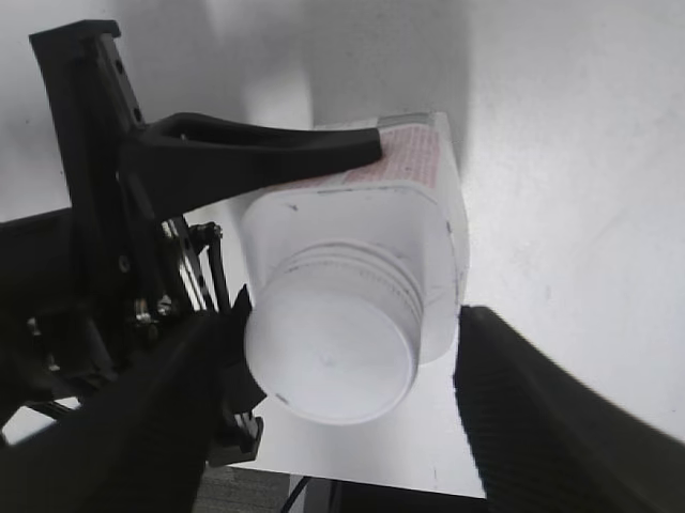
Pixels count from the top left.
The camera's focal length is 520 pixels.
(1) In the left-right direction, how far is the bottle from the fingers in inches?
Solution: 0.2 to the right
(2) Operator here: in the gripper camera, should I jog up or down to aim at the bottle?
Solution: up
